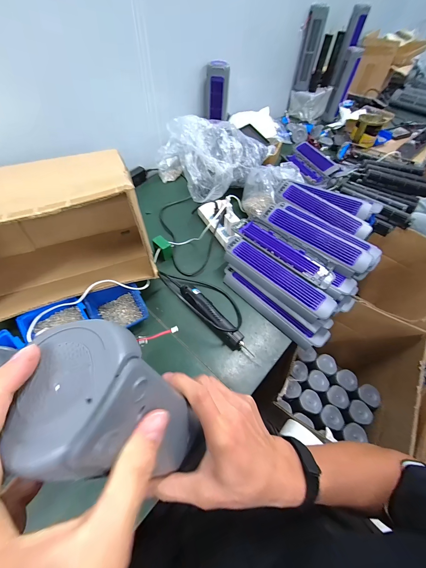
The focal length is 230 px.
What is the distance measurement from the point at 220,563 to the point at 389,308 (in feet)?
4.825

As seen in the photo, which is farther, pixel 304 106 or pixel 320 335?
pixel 304 106

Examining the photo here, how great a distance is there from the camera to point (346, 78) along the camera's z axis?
3.974 feet

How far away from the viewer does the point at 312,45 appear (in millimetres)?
1186

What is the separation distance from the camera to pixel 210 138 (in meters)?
0.742

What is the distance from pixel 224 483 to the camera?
21.2cm

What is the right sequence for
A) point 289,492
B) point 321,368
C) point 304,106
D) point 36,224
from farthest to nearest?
1. point 304,106
2. point 321,368
3. point 36,224
4. point 289,492

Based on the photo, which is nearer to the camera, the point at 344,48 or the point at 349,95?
the point at 344,48

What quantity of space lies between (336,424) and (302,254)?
26.60 inches

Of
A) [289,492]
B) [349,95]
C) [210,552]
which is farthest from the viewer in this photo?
[349,95]

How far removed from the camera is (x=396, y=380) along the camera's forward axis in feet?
2.697

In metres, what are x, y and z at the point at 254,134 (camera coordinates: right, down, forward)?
(0.185, -0.676, 1.030)

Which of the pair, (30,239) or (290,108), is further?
(290,108)

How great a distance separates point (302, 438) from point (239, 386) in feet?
0.685

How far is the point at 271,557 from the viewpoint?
45.0cm

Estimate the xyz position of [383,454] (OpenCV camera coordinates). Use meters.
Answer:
(0.241, 0.241, 0.324)

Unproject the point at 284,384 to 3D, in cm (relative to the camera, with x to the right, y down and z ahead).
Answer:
(21.1, 29.7, 67.3)

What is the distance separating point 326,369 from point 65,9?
4.689 feet

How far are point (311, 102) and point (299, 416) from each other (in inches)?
62.90

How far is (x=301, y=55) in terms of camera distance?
122.6 cm

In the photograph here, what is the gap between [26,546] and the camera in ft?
0.334

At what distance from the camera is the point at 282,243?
613 millimetres

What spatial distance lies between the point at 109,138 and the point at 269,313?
31.55 inches
